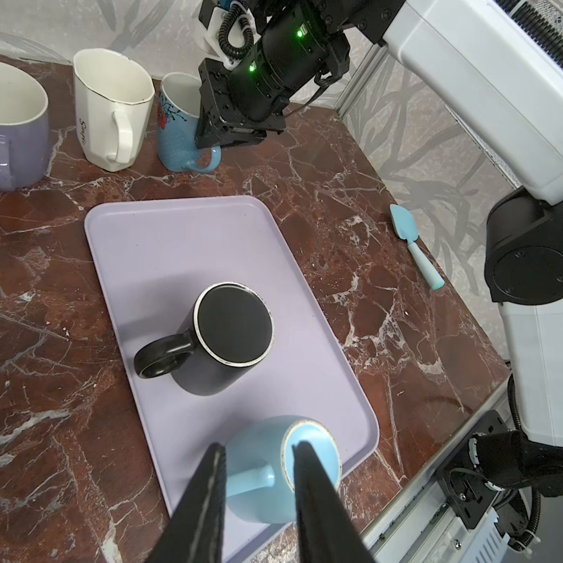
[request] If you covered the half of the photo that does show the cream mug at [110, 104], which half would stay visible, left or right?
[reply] right
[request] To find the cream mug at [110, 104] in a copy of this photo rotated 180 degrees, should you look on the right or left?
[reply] right
